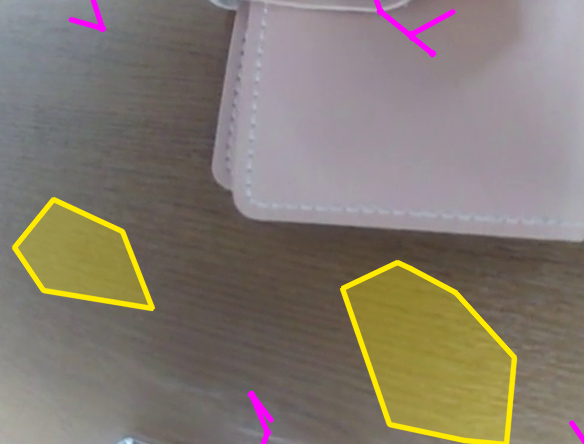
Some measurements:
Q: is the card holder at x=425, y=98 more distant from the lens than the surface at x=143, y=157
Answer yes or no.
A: no
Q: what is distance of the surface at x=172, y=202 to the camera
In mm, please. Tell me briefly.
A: Somewhere near 117 mm.
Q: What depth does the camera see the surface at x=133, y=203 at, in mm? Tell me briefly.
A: Maybe 119 mm.
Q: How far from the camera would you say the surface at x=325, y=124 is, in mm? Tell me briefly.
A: Approximately 90 mm.
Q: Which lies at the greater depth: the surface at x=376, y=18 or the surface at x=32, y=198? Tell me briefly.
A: Farther: the surface at x=32, y=198
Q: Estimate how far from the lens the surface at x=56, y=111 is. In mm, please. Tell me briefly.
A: 124 mm, roughly.
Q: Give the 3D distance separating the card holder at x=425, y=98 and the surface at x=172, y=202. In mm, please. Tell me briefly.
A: About 63 mm, straight-line.
